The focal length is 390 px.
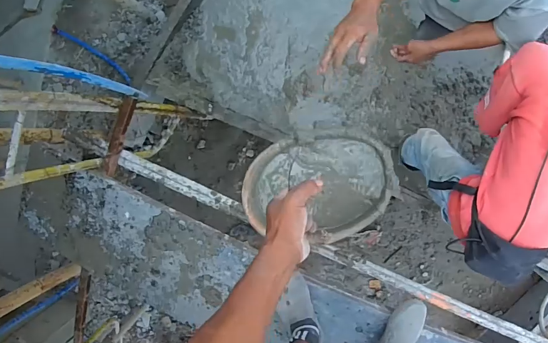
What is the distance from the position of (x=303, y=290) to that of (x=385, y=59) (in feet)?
3.68

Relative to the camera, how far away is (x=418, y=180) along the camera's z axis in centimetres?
164.3

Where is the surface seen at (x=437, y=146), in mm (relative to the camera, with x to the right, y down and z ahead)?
(525, -88, 1165)

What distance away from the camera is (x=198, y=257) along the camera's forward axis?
1.06 meters

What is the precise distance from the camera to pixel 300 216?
1.672 feet

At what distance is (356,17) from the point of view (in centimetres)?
71.6

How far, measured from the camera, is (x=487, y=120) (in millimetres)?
960

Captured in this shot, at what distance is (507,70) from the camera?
84.0 centimetres

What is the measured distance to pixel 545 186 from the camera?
2.364 feet

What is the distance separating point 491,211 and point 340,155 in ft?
1.33

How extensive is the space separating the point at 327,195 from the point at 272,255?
349mm

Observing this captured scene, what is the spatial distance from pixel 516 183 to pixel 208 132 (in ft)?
5.19

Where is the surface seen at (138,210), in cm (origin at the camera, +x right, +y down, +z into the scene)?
(-39.8, 10.1, 106.9)

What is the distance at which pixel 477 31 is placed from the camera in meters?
0.90

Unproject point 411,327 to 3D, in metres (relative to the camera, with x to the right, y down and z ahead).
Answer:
(0.369, 0.427, 0.942)

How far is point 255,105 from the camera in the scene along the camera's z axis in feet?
5.69
